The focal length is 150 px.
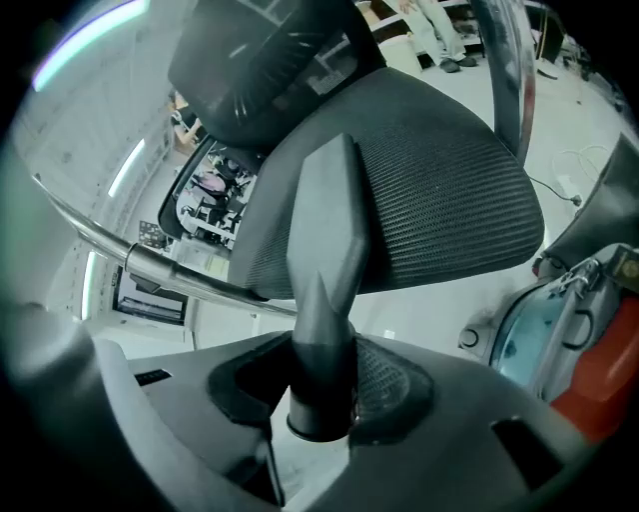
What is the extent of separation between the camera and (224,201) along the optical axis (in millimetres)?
1959

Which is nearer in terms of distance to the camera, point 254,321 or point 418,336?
point 418,336

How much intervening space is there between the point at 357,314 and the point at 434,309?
28.2cm

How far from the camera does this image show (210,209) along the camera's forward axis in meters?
1.775

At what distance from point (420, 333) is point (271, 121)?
2.593 feet

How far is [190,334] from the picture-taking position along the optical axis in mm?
3528

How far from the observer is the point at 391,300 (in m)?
0.514

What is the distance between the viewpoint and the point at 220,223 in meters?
2.073

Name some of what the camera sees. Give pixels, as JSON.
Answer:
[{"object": "wand", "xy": [184, 275]}, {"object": "nozzle", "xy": [323, 249]}]

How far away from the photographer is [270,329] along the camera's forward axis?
36.04 inches

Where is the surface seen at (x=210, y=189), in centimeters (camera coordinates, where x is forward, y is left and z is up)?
(176.0, 160.7, 99.9)

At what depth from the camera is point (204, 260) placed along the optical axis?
2269 millimetres

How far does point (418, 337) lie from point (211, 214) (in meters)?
2.521

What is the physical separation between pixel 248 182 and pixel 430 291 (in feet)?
14.496

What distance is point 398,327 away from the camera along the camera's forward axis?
47.1 cm

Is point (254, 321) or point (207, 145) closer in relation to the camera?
point (207, 145)

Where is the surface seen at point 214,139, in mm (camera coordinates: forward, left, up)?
(341, 341, 377)
